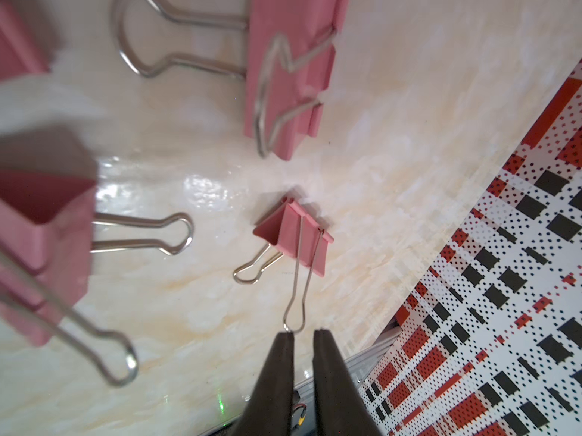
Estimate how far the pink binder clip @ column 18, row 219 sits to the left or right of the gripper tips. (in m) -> Left by 0.073 meters.
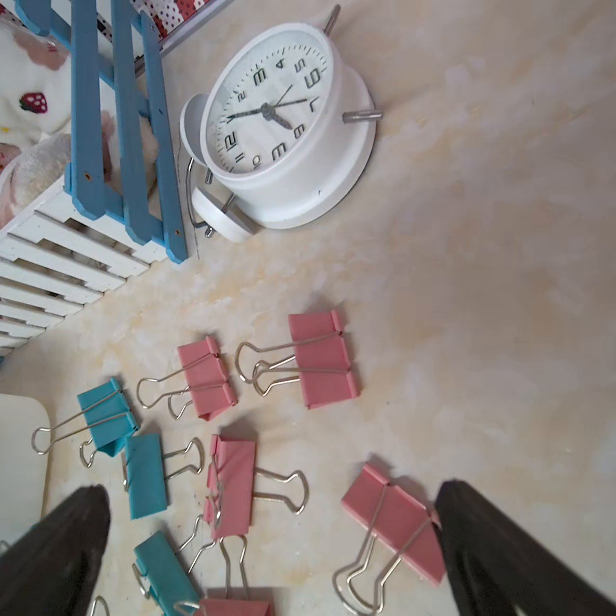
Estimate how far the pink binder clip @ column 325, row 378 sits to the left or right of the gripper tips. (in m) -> Right by 0.033 meters.
